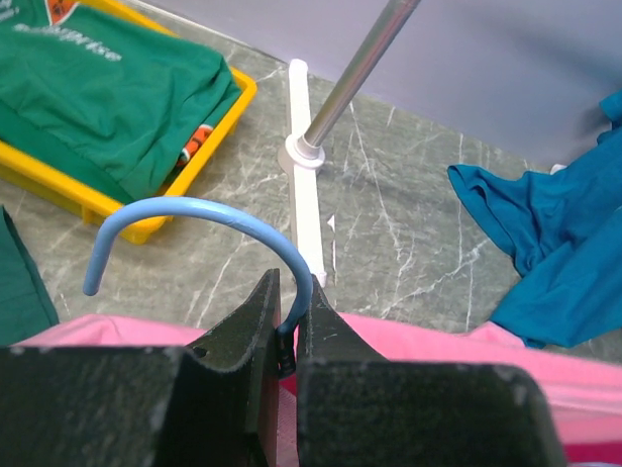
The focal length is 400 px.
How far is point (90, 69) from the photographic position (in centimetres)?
39.8

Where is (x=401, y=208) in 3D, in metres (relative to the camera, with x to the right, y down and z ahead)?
(0.127, -0.035, 0.556)

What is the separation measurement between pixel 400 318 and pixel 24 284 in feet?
1.200

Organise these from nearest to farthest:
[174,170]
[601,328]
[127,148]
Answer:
1. [127,148]
2. [174,170]
3. [601,328]

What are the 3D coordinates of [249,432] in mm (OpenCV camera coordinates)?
(-9, 30, 60)

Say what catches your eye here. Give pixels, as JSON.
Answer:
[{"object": "light blue hanger", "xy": [196, 211]}]

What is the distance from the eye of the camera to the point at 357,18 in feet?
1.915

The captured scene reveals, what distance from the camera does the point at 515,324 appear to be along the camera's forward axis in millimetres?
487

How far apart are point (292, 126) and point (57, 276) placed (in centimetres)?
32.4

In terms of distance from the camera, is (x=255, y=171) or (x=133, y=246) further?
(x=255, y=171)

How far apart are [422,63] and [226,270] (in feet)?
1.551

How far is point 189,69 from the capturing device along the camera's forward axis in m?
0.423

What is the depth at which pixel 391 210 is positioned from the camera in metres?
0.545

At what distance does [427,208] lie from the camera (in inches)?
22.82

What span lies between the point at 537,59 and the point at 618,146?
0.187 meters

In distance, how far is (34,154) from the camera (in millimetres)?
330

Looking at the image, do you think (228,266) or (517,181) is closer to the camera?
(228,266)

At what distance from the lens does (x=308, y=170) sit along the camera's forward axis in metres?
0.491
